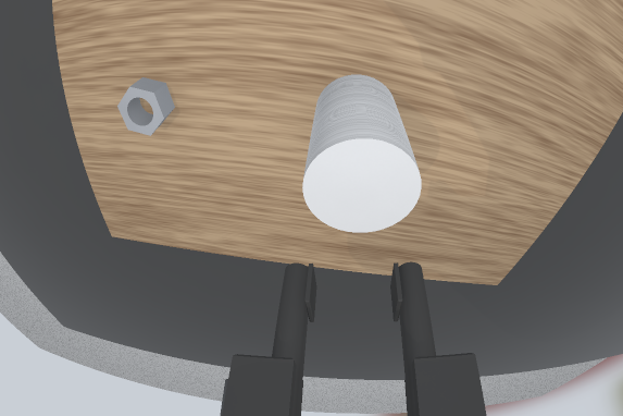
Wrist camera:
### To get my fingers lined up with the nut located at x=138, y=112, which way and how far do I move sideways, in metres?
Just about 0.143 m to the left.

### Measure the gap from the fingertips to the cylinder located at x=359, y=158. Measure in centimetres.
Estimated at 4.6 cm.

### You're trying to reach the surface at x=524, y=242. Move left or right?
For the surface at x=524, y=242, it's right.

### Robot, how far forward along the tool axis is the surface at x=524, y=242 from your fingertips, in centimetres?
Estimated 11.3 cm.

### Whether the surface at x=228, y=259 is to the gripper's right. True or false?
False.

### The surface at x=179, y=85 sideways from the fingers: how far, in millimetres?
About 110 mm to the left, I think.

